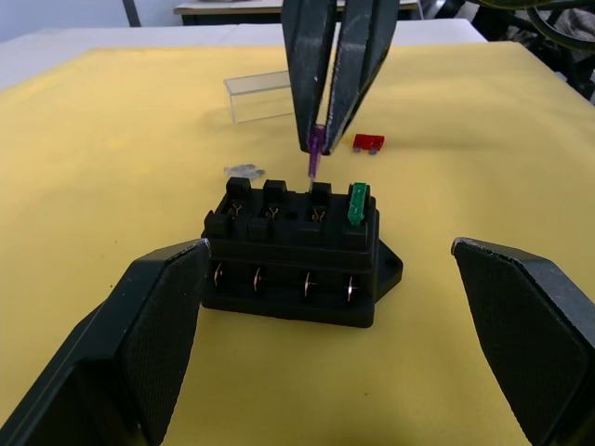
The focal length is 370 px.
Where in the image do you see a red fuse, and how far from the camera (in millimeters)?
[369, 143], 226 millimeters

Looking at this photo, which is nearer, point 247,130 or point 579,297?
point 579,297

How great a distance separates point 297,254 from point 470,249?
5.6 centimetres

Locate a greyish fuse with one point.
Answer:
[244,171]

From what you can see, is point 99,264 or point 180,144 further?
point 180,144

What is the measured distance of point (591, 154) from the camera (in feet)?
0.675

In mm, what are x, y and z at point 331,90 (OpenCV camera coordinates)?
(10, -40, 110)

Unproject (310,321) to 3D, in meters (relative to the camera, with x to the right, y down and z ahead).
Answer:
(0.005, 0.037, 0.135)

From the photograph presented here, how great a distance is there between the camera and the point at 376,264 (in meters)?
0.126

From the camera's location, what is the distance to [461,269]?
98 mm

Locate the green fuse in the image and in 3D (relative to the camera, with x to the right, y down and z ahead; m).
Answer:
[358, 203], at (0.021, -0.006, 0.126)

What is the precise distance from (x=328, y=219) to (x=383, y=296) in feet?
0.133

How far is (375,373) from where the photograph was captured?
0.117 m

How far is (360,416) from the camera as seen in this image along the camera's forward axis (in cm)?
10.6

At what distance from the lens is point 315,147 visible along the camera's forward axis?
11.7cm

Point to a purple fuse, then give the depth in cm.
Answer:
[315,153], 11.8 cm

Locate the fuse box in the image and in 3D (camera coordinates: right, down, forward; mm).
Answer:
(296,261), at (-1, 14, 128)

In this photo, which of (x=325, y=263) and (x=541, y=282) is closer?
(x=541, y=282)

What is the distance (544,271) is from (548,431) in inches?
1.14

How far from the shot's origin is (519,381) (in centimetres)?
7.3

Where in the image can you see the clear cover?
(262, 98)

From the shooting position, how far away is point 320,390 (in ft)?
0.375

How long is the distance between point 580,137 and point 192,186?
0.782ft
